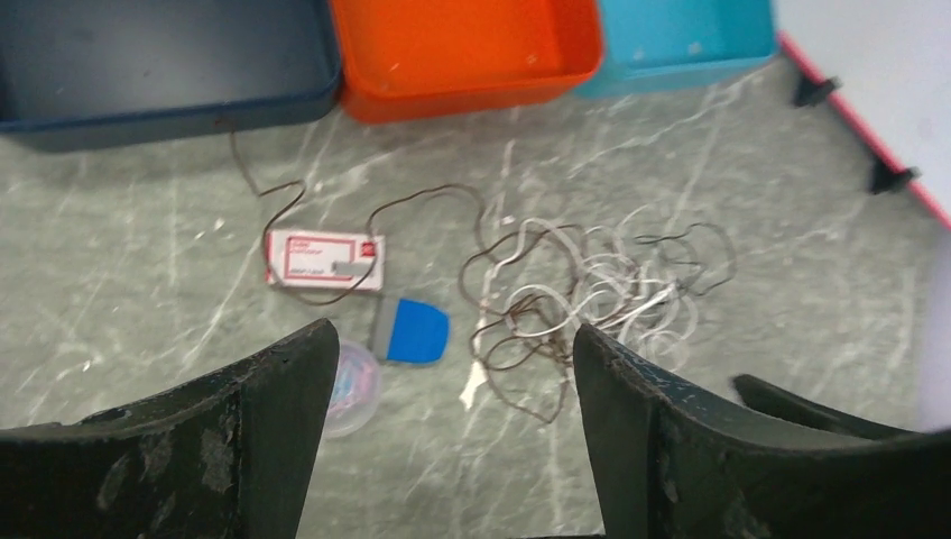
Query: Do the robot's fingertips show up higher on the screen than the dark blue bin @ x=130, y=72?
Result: No.
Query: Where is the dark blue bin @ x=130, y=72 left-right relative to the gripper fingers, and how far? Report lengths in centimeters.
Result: Left: 20.3 cm.
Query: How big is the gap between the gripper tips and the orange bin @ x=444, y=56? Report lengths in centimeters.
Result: 27.7 cm.
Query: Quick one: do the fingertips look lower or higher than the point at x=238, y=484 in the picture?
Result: Higher.
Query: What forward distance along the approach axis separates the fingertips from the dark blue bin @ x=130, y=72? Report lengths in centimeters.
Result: 19.3 cm.
